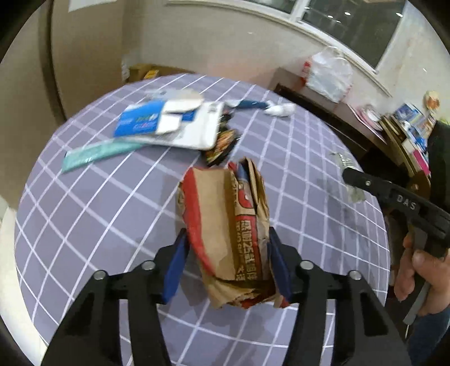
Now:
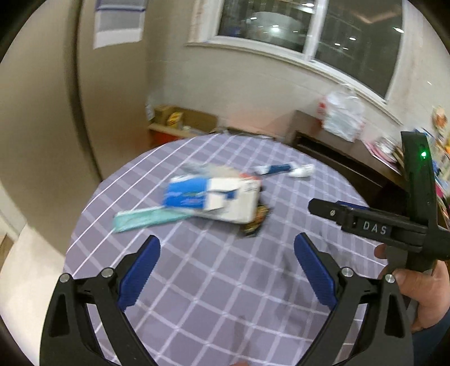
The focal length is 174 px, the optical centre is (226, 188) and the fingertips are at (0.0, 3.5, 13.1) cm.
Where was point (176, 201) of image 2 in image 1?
[128, 129]
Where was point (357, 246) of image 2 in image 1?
[344, 195]
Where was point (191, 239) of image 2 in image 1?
[141, 172]
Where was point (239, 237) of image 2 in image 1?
[199, 168]
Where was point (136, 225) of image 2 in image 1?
[82, 162]
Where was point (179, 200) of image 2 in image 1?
[130, 127]
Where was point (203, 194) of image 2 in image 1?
[156, 116]
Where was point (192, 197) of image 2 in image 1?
[145, 122]
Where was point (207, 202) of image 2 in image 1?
[159, 124]
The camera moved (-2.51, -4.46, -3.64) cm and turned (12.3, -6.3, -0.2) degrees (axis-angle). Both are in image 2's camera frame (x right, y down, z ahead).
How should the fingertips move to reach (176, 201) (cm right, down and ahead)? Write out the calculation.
Match in image 1: (128, 129)
Lens distortion: too large to triangulate
Depth ≈ 21.3 cm
Right of the camera ≈ -6.3 cm
Down from the camera ≈ 1.7 cm
Offset = (right, down, depth) − fingertips = (-6.3, 1.7, 21.3) − (0.0, 3.5, 13.1) = (-6.3, -1.8, 8.2) cm
Between the fingers? no
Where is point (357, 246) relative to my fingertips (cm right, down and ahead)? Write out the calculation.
Match in image 1: (344, 195)
Lens distortion: too large to triangulate
Depth ≈ 22.7 cm
Right of the camera ≈ 22.9 cm
Down from the camera ≈ 10.2 cm
Offset = (right, down, depth) − fingertips = (22.9, 10.2, 22.7) − (0.0, 3.5, 13.1) = (22.9, 6.7, 9.6) cm
Between the fingers? no
